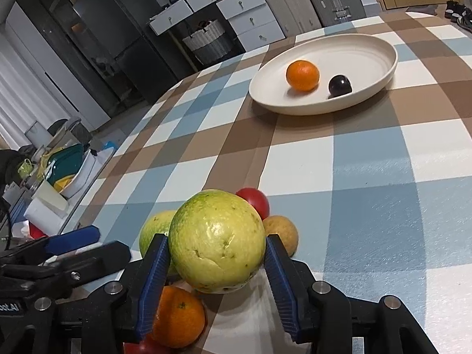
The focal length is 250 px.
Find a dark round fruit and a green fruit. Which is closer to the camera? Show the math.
Dark round fruit: at (340, 85), depth: about 21.1 cm
Green fruit: at (216, 234), depth: about 9.7 cm
Depths: 9.7 < 21.1
Answer: green fruit
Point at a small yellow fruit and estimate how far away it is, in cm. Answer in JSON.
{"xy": [279, 225], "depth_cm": 14.5}
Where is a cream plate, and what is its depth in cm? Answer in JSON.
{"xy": [367, 59], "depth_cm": 24.6}
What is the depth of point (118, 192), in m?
0.362
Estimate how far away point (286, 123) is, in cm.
25.5
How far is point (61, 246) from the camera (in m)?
0.194
